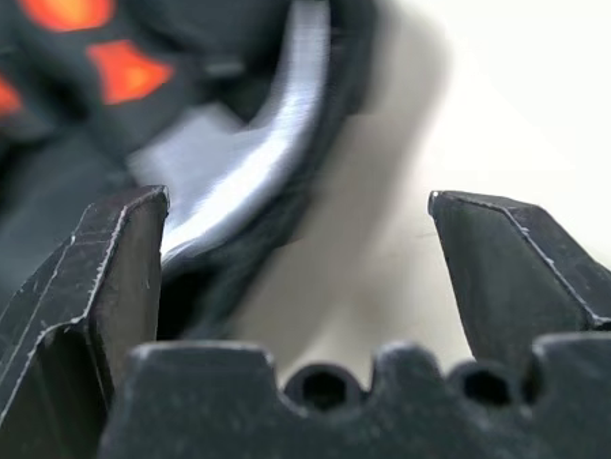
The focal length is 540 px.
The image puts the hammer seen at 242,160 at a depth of 137 millimeters.
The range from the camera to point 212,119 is 145 millimeters.
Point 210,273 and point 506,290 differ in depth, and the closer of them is point 506,290.
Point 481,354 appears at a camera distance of 92 millimeters.
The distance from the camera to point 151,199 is 91 millimeters.
